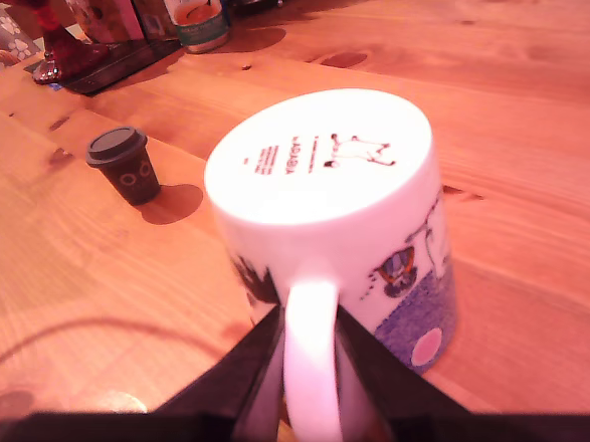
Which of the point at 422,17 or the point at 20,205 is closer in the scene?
the point at 20,205

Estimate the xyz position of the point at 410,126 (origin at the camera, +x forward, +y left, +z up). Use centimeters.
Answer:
(13.3, -3.4, 2.8)

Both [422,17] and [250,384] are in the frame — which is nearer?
[250,384]

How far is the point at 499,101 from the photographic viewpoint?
0.279 meters

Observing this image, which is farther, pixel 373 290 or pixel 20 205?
pixel 20 205

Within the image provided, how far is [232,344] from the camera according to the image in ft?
0.630

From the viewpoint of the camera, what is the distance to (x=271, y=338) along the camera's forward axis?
108 mm

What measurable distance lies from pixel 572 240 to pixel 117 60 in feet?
1.619

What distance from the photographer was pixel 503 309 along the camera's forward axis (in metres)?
0.174

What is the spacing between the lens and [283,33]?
462 mm

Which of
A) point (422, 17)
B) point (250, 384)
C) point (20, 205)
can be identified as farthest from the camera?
point (422, 17)

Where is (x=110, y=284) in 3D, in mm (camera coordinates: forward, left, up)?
(240, 96, -33)

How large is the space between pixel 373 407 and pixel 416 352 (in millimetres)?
75

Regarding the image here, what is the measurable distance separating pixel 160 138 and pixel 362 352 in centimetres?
29.4

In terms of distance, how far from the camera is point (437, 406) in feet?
0.261

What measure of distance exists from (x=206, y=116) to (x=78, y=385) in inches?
8.95

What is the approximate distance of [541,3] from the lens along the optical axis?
1.215 ft

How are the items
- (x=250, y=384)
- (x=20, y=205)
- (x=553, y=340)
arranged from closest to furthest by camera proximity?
(x=250, y=384), (x=553, y=340), (x=20, y=205)

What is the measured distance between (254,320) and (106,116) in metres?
0.324

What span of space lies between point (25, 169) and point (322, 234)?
0.338m

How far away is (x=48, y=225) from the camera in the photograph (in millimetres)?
298

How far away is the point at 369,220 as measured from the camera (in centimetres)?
11.5

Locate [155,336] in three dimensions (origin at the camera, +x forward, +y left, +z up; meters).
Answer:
(0.206, 0.063, -0.052)
